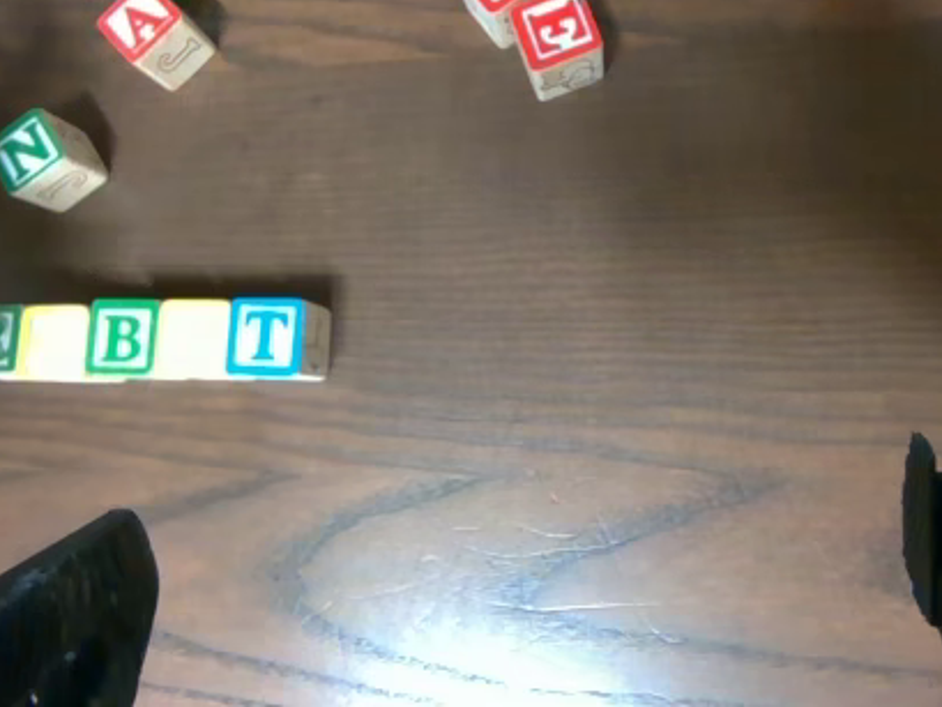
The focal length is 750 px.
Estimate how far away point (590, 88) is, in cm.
31.7
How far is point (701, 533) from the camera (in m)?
0.282
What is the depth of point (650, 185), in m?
0.307
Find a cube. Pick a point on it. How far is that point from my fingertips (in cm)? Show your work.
Where the fingertips would meet: pixel (513, 564), depth ≈ 9.5 cm
Cube: pixel (44, 155), depth ≈ 31.2 cm
Ahead = object depth - fingertip depth = 31.2 - 9.5 = 21.7 cm
Right of the fingertips ≈ -19.7 cm
Down from the fingertips ≈ -9.1 cm
Straight-line distance = sqrt(ahead^2 + right^2 + down^2) = sqrt(21.7^2 + (-19.7)^2 + (-9.1)^2) = 30.7 cm
